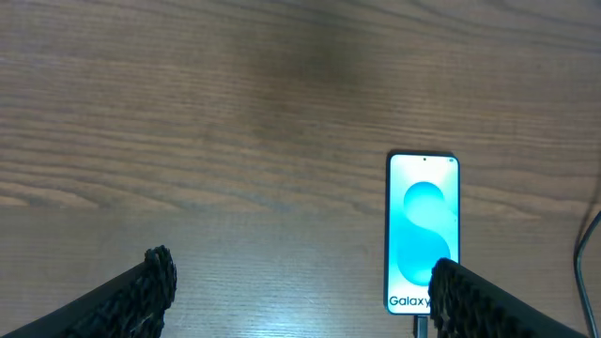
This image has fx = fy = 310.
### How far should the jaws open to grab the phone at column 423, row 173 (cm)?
About 7.5 centimetres.

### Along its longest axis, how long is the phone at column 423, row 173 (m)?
About 0.158 metres.

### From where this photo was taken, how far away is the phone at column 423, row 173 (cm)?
About 30.6 centimetres.

